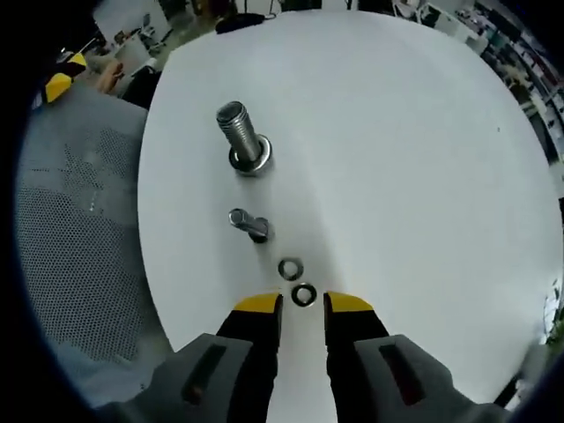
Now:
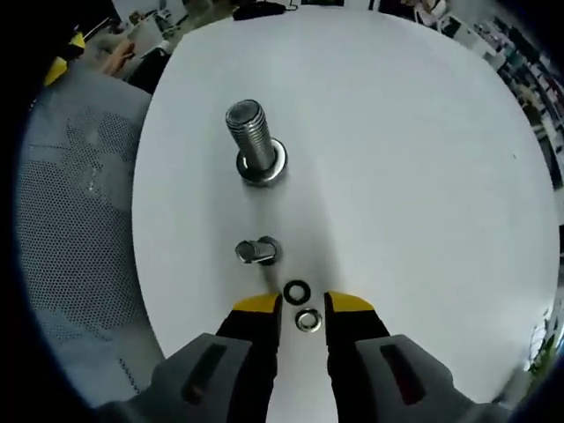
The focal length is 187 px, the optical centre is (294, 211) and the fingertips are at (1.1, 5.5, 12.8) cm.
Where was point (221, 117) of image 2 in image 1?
[212, 118]
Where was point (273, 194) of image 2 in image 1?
[262, 183]
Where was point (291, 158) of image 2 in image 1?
[276, 150]
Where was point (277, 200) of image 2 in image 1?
[266, 189]
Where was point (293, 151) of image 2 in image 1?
[279, 144]
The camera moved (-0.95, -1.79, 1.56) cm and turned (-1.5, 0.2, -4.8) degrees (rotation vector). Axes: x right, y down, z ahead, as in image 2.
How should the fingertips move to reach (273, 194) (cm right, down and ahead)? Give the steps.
Same point in image 1: (262, 183)
Lens distortion: small
Without the rotation = (262, 183) rotated by (1.5, -0.2, 4.8) degrees = (264, 175)
Shift in y = 175 - 194 = -19 px
Pixels from centre = 175 - 211 = -36 px
Depth = (focal length * move down - pixels from centre * move ahead) / shift = (187 * (-1.79) - (-36) * 1.56) / (-19) = (-334.73 - (-56.16)) / (-19) = -278.57 / (-19) = 14.7 cm
Right of the camera = (x - centre x) * depth / focal length = (273 - 294) * 14.7 / 187 = -1.7 cm
Down from the camera = (y - centre y) * depth / focal length = (194 - 211) * 14.7 / 187 = -1.3 cm
From the fingertips = (right, down, depth) - fingertips = (-1.7, -1.3, 14.7) - (1.1, 5.5, 12.8) = (-2.8, -6.8, 1.9) cm
Would the fingertips close on that exact spot? no
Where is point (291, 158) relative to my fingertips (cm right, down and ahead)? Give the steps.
Same point in image 1: (276, 150)
Lens distortion: small
Without the rotation = (276, 150) rotated by (1.5, -0.2, 4.8) degrees = (281, 143)
Shift in y = 143 - 158 = -15 px
Pixels from centre = 143 - 211 = -68 px
Depth = (focal length * move down - pixels from centre * move ahead) / shift = (187 * (-1.79) - (-68) * 1.56) / (-15) = (-334.73 - (-106.08)) / (-15) = -228.65 / (-15) = 15.2 cm
Right of the camera ≈ -0.3 cm
Down from the camera ≈ -4.5 cm
From the fingertips = (right, down, depth) - fingertips = (-0.3, -4.5, 15.2) - (1.1, 5.5, 12.8) = (-1.4, -10.0, 2.4) cm
Would the fingertips close on that exact spot? no
